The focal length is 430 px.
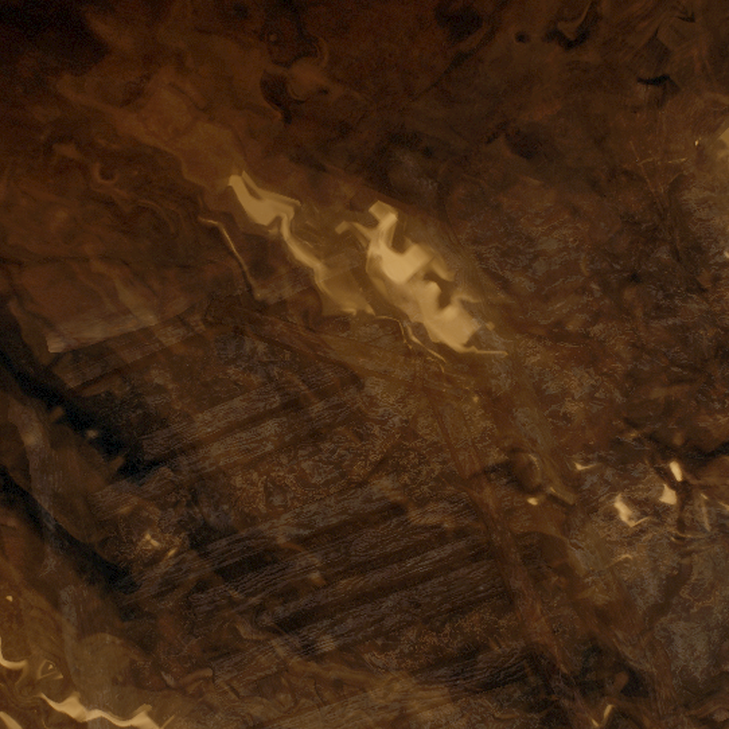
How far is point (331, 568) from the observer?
307 centimetres

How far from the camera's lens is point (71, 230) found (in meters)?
2.65

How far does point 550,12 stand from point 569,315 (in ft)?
6.59

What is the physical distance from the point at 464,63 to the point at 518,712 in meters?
4.27

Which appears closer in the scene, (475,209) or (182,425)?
(182,425)

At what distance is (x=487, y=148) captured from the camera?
3.56 m

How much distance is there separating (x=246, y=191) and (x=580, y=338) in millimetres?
2841

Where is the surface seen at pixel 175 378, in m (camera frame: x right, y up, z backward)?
(-1.82, -0.15, -4.05)

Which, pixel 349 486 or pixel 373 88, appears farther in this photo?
pixel 349 486

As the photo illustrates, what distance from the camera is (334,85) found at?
2.45 metres

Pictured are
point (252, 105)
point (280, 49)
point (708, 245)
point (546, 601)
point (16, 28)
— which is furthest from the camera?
point (708, 245)

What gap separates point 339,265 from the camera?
3286mm

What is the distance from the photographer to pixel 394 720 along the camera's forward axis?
2841 mm

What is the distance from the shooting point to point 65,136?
2086 millimetres

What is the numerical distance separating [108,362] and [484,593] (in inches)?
130

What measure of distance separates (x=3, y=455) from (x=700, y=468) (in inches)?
221

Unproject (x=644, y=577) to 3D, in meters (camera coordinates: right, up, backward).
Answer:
(2.25, -1.73, -3.47)

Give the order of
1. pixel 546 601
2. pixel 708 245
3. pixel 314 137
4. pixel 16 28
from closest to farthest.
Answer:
1. pixel 16 28
2. pixel 314 137
3. pixel 546 601
4. pixel 708 245

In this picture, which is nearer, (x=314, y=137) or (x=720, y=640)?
(x=314, y=137)

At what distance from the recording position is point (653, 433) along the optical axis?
358 centimetres

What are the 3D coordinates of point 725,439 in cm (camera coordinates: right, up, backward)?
(279, -59, -343)

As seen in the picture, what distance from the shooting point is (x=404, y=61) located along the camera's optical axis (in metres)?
2.52

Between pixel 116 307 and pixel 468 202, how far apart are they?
3.18 m
